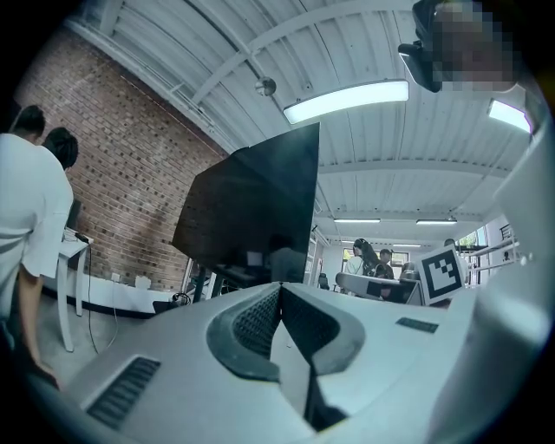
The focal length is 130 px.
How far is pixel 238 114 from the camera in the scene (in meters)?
1.545

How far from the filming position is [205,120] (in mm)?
1373

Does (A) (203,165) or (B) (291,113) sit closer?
(B) (291,113)

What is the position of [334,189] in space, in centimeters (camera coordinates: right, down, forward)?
(125.9, -69.8, 275.0)

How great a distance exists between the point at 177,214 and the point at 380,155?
9.751ft

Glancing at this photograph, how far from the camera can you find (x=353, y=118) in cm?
125.1

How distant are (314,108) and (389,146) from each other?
1342 millimetres

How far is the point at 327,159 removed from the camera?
2.032 meters

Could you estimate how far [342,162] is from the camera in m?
1.995

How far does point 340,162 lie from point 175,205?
8.269 feet

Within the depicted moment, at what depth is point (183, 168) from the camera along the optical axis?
1.367 metres

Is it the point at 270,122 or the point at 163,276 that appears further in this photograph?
the point at 270,122

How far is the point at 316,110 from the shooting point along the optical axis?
1.018 metres

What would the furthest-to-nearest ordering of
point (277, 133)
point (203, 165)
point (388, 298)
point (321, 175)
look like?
point (321, 175)
point (277, 133)
point (203, 165)
point (388, 298)

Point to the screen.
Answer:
(251, 207)

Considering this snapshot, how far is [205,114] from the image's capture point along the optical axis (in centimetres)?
136.5

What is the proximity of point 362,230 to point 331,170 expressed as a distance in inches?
137.85

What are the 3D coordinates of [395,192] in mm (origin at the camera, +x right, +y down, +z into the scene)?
(2527, -594, 2216)
